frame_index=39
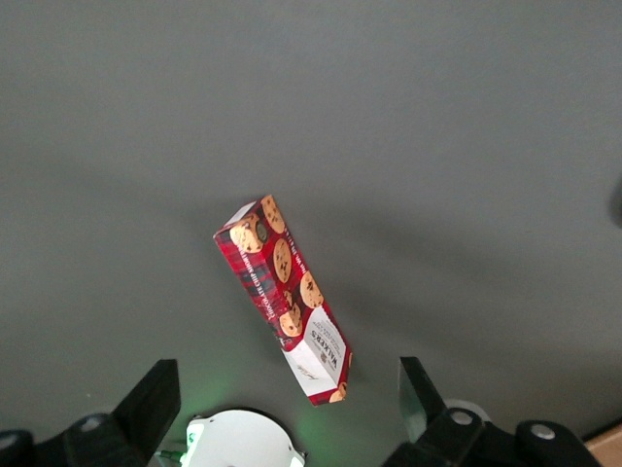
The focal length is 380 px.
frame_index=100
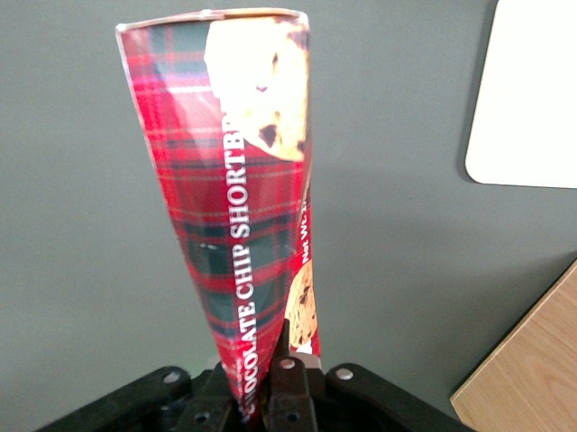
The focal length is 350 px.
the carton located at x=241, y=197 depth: 8.2 centimetres
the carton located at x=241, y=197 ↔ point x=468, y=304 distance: 62.2 centimetres
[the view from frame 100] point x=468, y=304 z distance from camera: 59.7 centimetres
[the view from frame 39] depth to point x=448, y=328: 46.9 centimetres
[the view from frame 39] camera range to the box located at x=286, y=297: 40.5 centimetres
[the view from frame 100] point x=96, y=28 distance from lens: 47.9 centimetres
